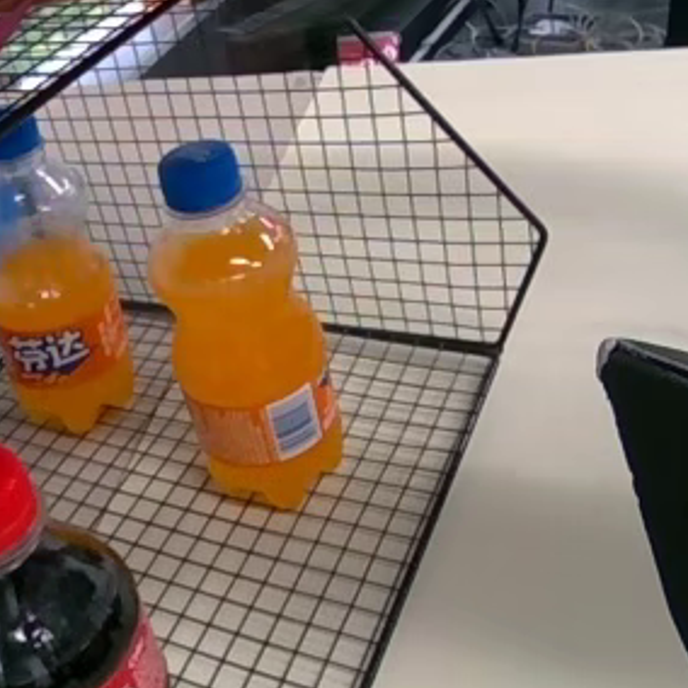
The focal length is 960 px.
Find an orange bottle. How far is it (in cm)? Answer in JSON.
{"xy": [250, 369], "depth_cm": 35.2}
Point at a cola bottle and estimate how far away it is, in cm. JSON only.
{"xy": [42, 655], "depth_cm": 24.1}
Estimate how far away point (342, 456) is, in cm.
40.7
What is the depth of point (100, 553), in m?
0.259
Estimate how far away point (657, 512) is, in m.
0.093
